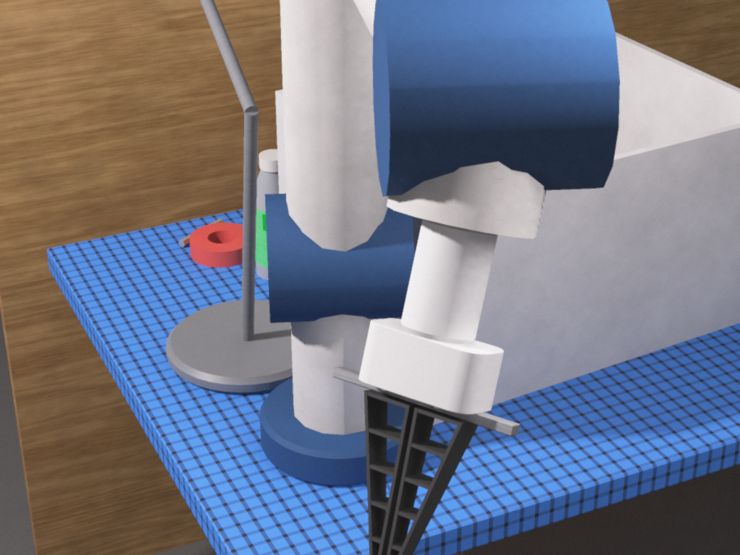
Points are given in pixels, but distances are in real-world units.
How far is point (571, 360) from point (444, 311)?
2.007 ft

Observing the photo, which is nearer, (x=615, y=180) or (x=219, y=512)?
(x=219, y=512)

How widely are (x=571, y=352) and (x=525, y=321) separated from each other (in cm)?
7.5

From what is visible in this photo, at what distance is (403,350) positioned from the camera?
778 mm

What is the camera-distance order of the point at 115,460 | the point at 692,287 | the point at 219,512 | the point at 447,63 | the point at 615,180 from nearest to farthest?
the point at 447,63, the point at 219,512, the point at 615,180, the point at 692,287, the point at 115,460

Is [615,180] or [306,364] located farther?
[615,180]

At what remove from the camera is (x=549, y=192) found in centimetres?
125.3

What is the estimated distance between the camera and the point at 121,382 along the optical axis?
4.561 ft

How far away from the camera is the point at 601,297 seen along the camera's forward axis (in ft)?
4.40

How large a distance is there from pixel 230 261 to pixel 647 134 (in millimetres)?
471

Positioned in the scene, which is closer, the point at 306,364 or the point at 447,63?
the point at 447,63

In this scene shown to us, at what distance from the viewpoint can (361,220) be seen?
1.13m

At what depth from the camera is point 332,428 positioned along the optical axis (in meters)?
1.23

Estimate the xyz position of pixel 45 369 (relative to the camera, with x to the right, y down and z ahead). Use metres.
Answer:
(-0.455, 0.129, 2.022)

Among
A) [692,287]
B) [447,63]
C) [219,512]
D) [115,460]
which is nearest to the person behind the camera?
[447,63]

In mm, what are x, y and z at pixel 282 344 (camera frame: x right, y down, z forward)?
(-84, 64, 1390)

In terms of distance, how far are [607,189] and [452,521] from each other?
33.1cm

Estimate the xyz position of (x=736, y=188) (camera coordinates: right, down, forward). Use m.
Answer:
(0.348, -0.085, 1.372)

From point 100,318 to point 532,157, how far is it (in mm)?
823

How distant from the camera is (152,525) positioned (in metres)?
2.23

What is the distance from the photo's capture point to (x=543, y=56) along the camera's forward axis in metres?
0.72

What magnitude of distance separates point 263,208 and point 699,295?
1.480 feet

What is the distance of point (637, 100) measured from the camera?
156.0cm
